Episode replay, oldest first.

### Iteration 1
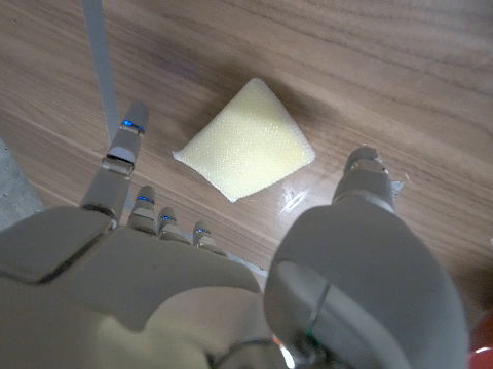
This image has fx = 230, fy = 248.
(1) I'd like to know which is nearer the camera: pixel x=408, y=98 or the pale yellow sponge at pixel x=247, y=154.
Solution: pixel x=408, y=98
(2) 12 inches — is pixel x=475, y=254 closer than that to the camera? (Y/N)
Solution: Y
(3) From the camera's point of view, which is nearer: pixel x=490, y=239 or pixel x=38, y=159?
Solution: pixel x=490, y=239

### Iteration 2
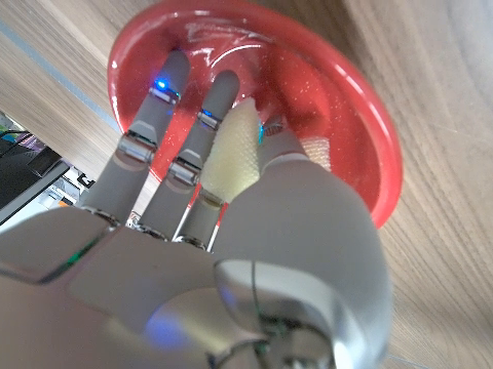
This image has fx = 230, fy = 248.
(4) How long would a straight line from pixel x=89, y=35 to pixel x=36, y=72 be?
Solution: 5.0 inches
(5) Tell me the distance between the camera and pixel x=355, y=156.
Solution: 5.0 inches

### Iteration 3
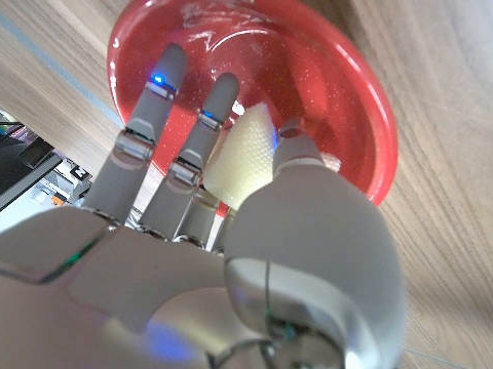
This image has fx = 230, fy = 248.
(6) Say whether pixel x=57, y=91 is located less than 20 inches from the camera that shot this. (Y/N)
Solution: Y

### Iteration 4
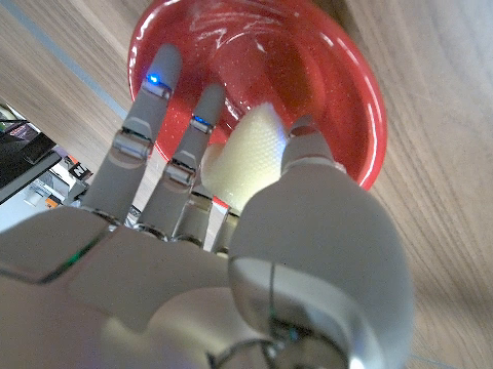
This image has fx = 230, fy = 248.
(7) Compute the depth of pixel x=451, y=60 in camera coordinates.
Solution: 4.9 inches
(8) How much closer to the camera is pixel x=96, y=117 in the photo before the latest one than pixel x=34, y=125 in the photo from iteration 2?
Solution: 3.4 inches
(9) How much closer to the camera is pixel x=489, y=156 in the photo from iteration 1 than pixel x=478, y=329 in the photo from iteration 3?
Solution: 5.1 inches
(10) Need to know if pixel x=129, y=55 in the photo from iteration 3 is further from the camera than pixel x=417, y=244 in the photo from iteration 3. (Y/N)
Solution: N
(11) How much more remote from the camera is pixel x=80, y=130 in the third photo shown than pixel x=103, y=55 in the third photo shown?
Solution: 4.8 inches
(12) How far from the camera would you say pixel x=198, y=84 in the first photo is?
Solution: 7.0 inches
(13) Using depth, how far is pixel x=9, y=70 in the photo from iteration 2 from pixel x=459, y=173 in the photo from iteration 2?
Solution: 17.1 inches
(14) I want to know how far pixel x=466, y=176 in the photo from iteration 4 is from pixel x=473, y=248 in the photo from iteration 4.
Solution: 3.2 inches
